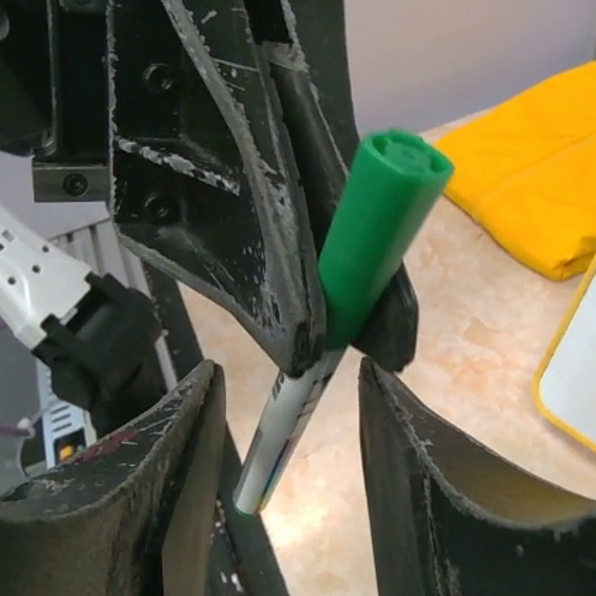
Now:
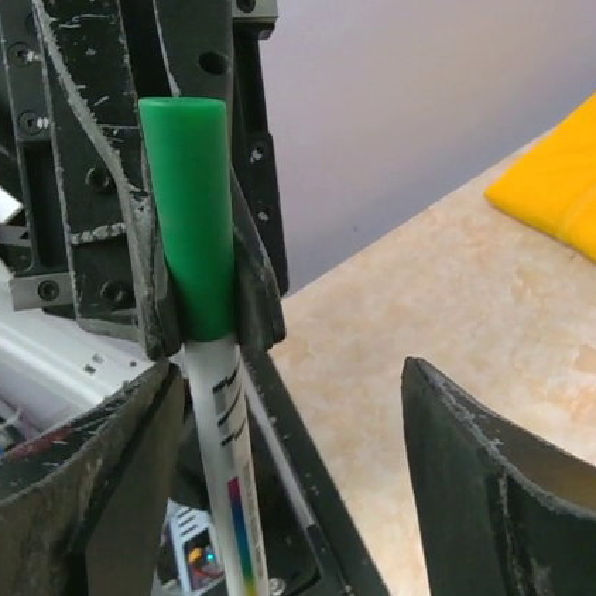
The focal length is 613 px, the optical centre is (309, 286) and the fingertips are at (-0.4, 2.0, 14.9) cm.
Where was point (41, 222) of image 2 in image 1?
[68, 101]
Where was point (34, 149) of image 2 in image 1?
[73, 16]
